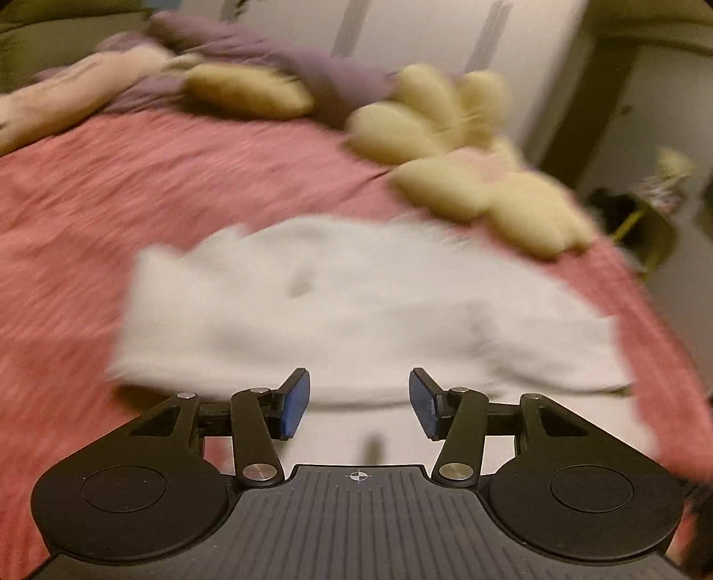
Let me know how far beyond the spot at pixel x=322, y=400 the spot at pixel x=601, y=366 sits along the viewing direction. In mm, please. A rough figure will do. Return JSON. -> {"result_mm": 102}
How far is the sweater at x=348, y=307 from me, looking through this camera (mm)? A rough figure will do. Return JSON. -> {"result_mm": 260}
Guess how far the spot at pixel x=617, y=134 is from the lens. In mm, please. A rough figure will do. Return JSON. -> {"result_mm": 2043}
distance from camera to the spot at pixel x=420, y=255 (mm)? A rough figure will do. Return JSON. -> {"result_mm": 351}
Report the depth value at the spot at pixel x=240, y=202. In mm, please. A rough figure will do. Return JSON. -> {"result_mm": 351}
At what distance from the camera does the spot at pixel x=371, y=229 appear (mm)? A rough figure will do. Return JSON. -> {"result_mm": 363}
